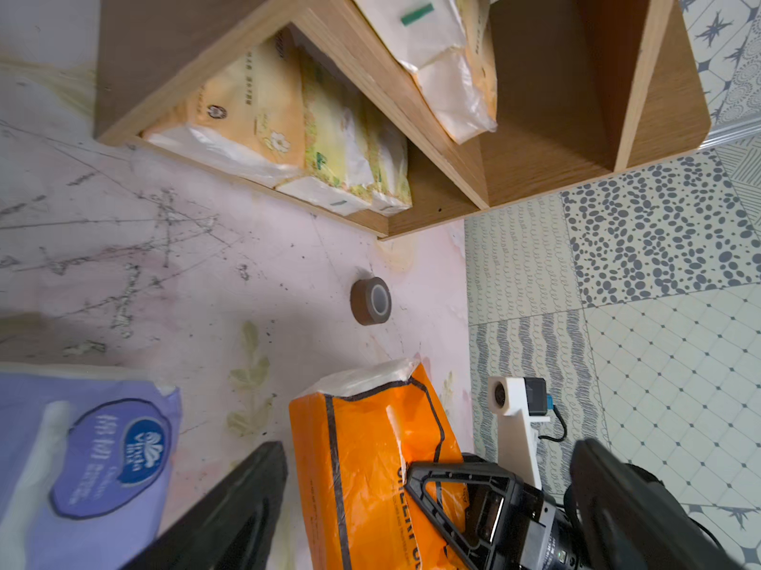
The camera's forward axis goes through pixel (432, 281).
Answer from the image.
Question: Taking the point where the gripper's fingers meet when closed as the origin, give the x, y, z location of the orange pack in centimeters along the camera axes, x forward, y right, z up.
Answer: 10.7, -4.1, -4.2

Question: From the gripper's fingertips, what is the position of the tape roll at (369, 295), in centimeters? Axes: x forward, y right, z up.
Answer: 30.1, -7.3, 3.0

